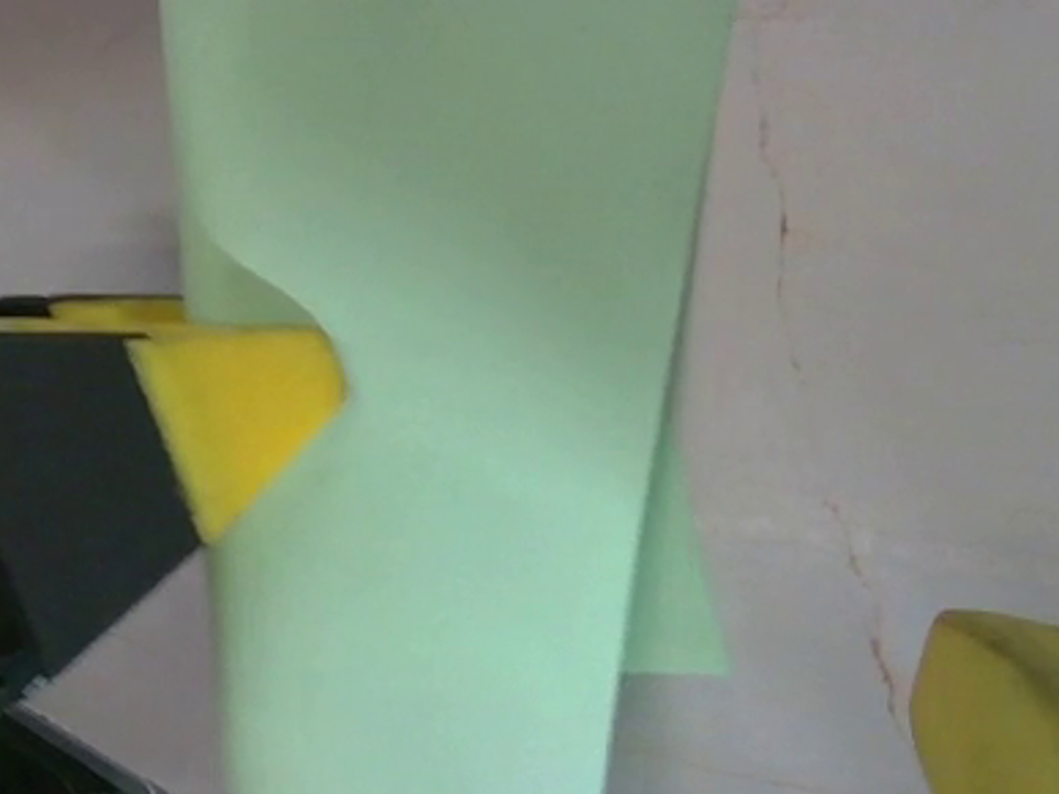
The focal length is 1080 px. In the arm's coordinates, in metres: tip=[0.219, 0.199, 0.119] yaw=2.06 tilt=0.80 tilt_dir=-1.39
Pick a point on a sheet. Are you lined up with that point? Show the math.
Sheet: pixel (457, 249)
Spot straight below the gripper: (874, 369)
Gap right in the picture ≈ -0.070 m
Gap up in the picture ≈ 0.011 m
Picture right, in the arm's axes = (cos(yaw), sin(yaw)) = (cos(2.06), sin(2.06)) = (-0.470, 0.883)
Picture up, in the arm's axes = (-sin(yaw), cos(yaw)) = (-0.883, -0.470)
Move = gap right * picture right + gap up * picture up = -0.070 * (-0.470, 0.883) + 0.011 * (-0.883, -0.470) = (0.023, -0.067) m
Goal = tip + move = (0.219, 0.199) + (0.023, -0.067) = (0.242, 0.132) m
Length of the move = sqrt(0.023^2 + (-0.067)^2) = 0.071 m
Lined up (within 0.02 m)? 0.071 >= 0.02, so no
